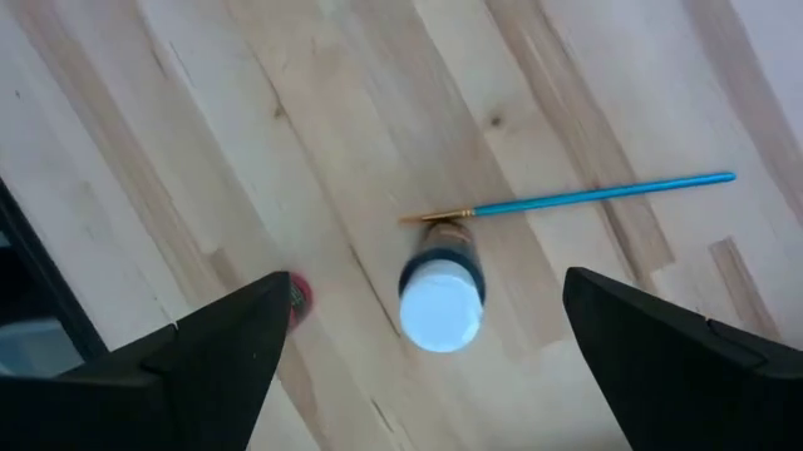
### What's the actual width across the white cap? No need to be exact.
0.03 m wide.

